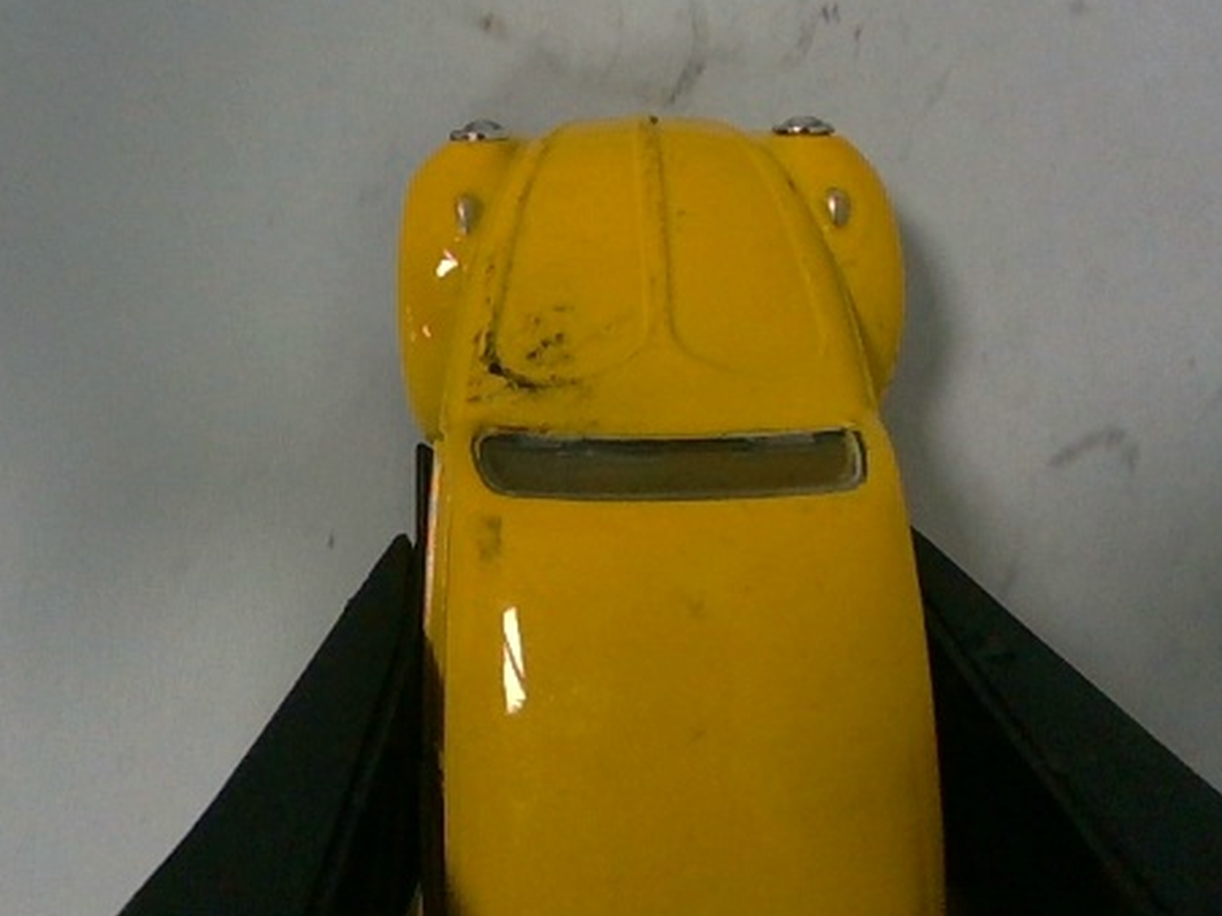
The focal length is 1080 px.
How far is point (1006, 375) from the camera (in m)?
0.119
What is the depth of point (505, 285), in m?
0.092
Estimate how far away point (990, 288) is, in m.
0.122
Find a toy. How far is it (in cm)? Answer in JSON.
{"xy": [662, 340], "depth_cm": 8.9}
